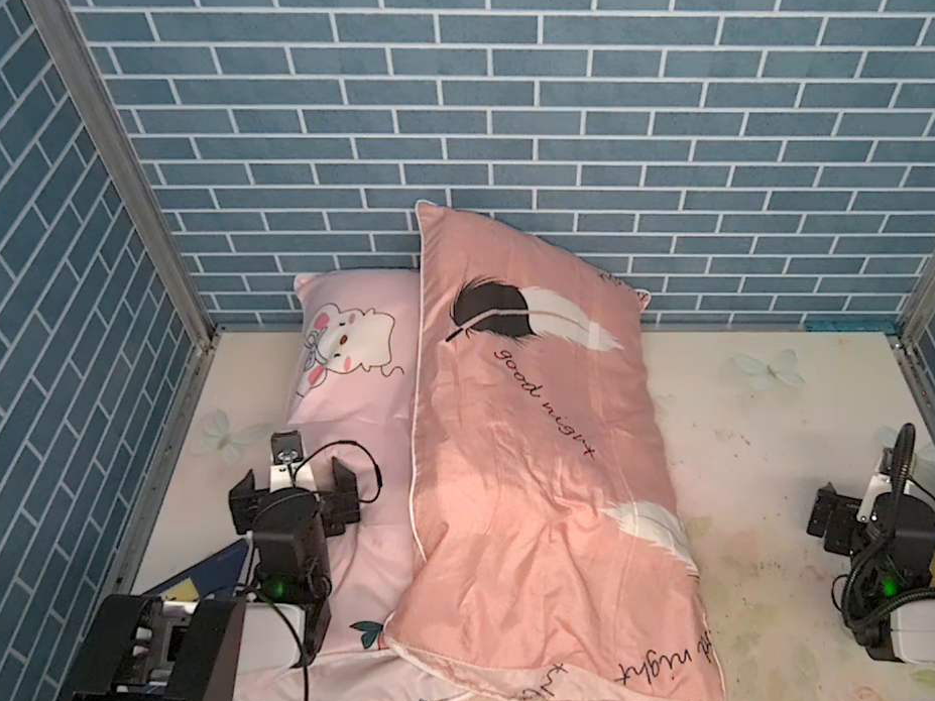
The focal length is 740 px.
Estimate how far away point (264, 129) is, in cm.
99.6
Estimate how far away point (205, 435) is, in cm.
109.9
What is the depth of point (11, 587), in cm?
80.8
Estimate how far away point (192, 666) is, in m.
0.472
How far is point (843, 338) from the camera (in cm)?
123.9
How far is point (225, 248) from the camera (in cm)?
114.4
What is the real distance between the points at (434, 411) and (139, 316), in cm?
52.3
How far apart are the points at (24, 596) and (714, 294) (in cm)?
103.4
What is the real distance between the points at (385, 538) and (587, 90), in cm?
61.4
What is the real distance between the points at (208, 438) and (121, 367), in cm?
15.1
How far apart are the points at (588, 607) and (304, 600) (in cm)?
31.1
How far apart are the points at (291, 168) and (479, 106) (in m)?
0.285
